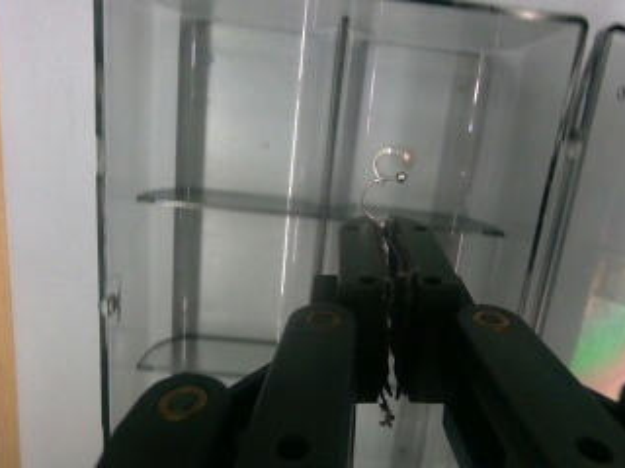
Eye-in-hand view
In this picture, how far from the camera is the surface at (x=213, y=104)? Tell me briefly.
Measured from the camera, the surface at (x=213, y=104) is 15 cm away.

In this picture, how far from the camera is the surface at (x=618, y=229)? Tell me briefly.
Measured from the camera, the surface at (x=618, y=229) is 16 cm away.

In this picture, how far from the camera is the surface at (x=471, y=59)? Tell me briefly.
Measured from the camera, the surface at (x=471, y=59) is 14 cm away.

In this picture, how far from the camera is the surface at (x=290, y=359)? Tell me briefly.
Measured from the camera, the surface at (x=290, y=359) is 6 cm away.

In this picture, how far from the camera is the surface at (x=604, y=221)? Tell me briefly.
Measured from the camera, the surface at (x=604, y=221) is 16 cm away.

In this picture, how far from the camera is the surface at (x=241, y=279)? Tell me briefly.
Measured from the camera, the surface at (x=241, y=279) is 17 cm away.

